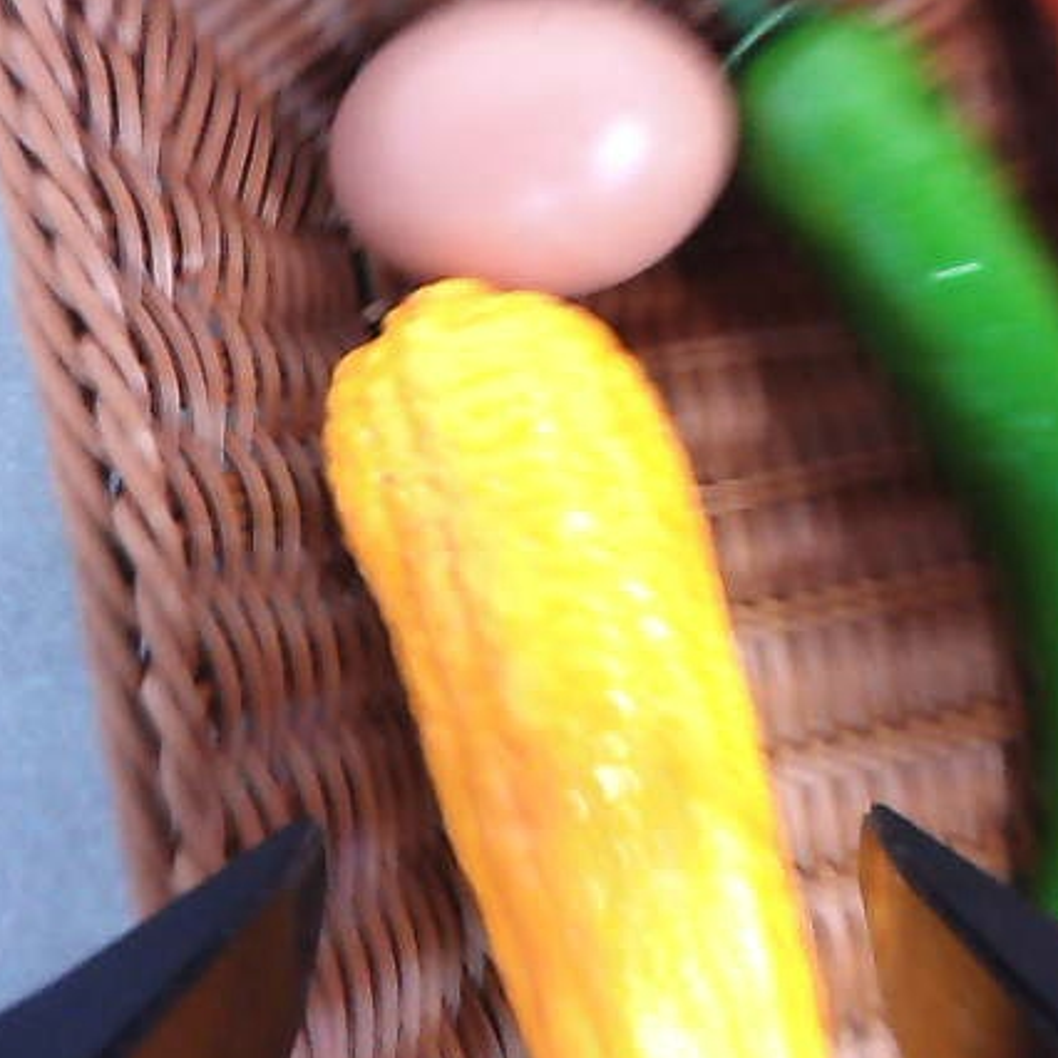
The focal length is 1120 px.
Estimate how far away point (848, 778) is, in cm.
18.3
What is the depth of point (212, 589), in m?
0.143
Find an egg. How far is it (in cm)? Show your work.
Pixel: (532, 137)
Opposite edges: (336, 113), (733, 160)
Span in pixels = sqrt((733 - 336)**2 + (160 - 113)**2) = 400 px
True span ~ 6.0 cm
Depth = focal length * true span / span in pixels = 1120 * 6.0 / 400 = 16.8 cm
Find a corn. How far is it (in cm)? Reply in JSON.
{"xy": [579, 972], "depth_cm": 14.0}
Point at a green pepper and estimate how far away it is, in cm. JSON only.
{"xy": [977, 398], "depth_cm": 16.8}
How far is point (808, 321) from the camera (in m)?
0.191
